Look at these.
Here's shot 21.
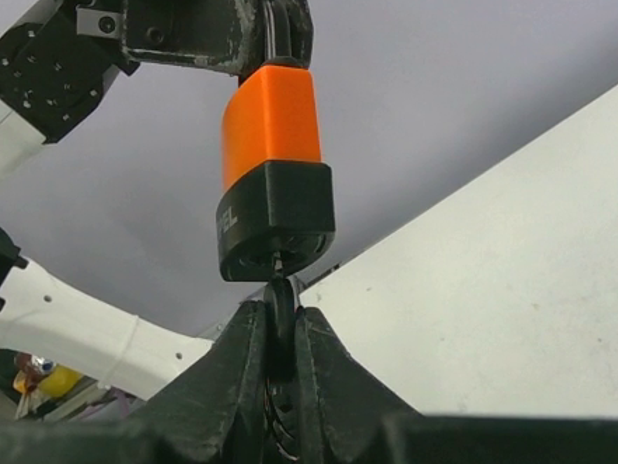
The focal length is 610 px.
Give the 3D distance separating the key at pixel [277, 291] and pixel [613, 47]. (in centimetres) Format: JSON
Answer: {"result_cm": 75.2}
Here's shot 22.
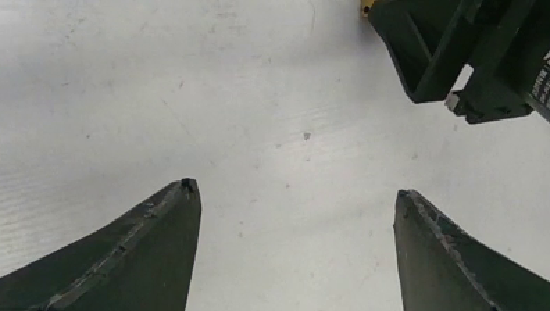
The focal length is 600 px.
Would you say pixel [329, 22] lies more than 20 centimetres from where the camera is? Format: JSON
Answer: {"result": true}
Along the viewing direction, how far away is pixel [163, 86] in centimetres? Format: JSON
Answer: {"result_cm": 30.5}
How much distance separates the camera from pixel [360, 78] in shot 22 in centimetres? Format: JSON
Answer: {"result_cm": 37.3}
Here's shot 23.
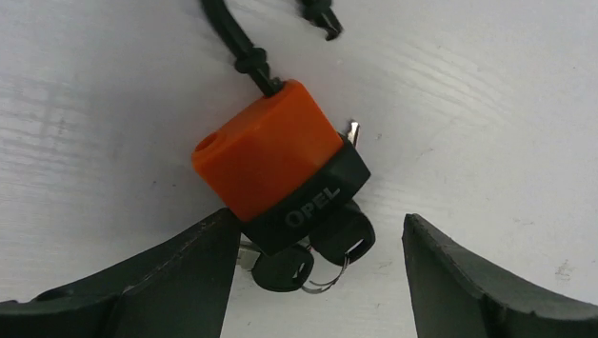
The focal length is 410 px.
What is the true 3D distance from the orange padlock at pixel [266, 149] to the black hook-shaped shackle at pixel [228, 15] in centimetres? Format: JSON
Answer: {"result_cm": 4.0}
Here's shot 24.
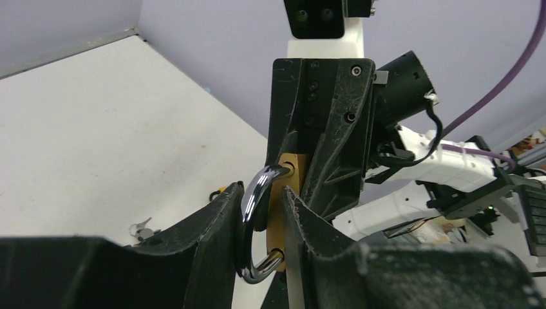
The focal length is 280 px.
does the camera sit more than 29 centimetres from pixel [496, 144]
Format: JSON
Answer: {"result": true}
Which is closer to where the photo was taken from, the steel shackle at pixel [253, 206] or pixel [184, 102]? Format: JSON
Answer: {"result": "steel shackle at pixel [253, 206]"}
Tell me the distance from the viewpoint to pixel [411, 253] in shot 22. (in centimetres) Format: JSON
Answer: {"result_cm": 11.8}
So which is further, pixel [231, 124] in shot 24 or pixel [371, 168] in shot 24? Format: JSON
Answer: {"result": "pixel [231, 124] in shot 24"}
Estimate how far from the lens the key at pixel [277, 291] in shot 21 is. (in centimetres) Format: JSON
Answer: {"result_cm": 14.3}
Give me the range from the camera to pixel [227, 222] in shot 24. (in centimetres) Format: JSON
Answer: {"result_cm": 10.1}
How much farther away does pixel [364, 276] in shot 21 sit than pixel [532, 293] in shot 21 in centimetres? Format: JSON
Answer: {"result_cm": 17.0}
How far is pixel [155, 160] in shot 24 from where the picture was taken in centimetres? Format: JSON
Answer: {"result_cm": 63.2}
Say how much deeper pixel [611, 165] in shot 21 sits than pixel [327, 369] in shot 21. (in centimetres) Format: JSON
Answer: {"result_cm": 54.4}
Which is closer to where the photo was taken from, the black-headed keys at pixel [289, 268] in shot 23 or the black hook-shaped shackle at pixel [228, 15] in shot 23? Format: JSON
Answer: {"result": "black hook-shaped shackle"}
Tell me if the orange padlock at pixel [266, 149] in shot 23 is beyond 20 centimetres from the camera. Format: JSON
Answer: {"result": false}
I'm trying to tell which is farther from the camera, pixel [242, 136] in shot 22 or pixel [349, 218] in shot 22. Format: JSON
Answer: {"result": "pixel [349, 218] in shot 22"}
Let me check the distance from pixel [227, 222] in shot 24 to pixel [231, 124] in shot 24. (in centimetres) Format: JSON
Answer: {"result_cm": 73.9}
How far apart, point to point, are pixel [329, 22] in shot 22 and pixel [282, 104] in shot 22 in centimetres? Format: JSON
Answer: {"result_cm": 5.8}
